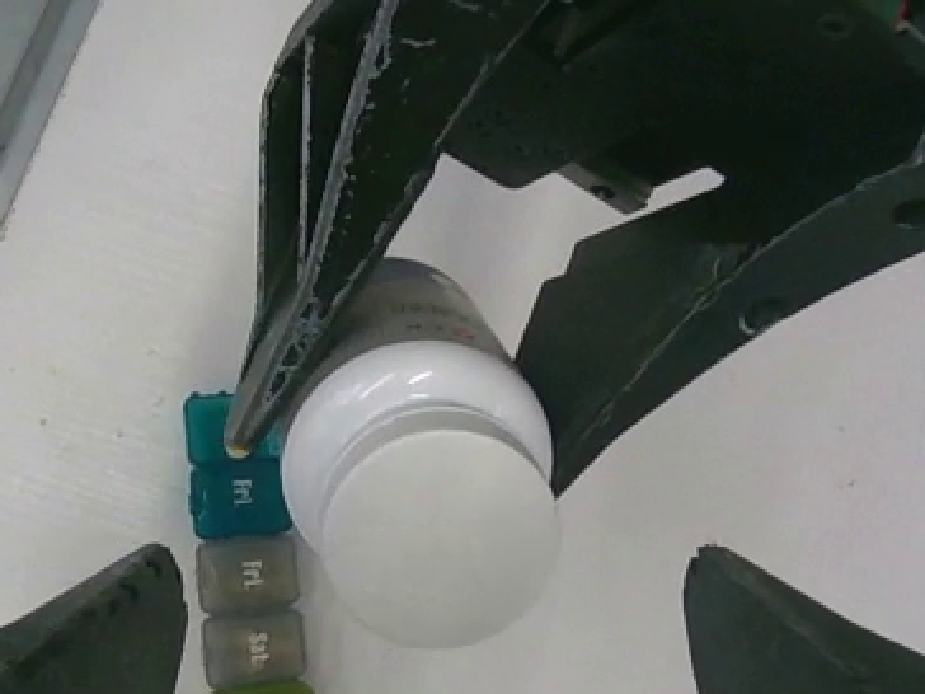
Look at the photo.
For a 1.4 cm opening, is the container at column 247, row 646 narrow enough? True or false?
False.
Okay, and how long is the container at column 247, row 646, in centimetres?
4.0 cm end to end.
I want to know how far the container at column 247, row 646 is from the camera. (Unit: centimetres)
The container at column 247, row 646 sits about 38.0 cm away.
